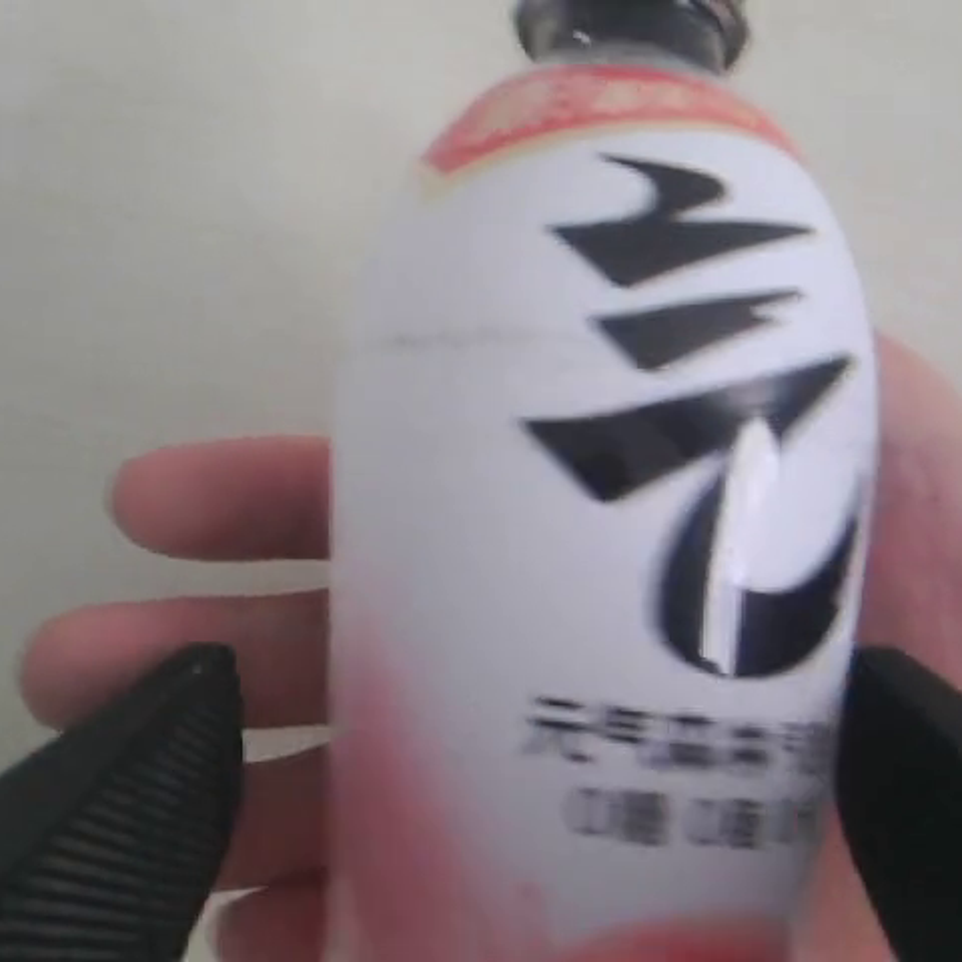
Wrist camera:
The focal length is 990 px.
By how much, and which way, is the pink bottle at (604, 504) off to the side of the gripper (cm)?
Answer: 0.4 centimetres right
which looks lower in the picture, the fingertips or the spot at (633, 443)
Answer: the fingertips
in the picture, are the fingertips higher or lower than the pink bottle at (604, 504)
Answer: lower
